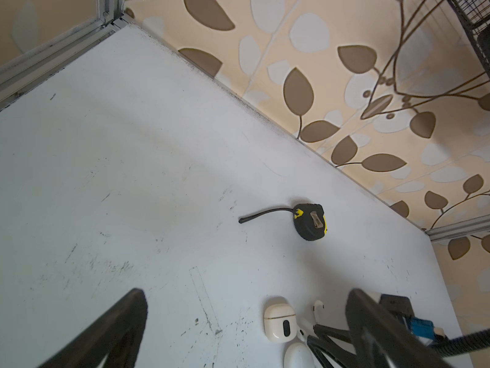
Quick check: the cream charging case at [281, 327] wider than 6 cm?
no
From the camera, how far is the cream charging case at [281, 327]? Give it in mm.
295 mm
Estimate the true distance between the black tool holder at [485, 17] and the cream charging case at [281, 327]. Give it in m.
0.445 m
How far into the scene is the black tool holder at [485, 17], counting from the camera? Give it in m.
0.242 m
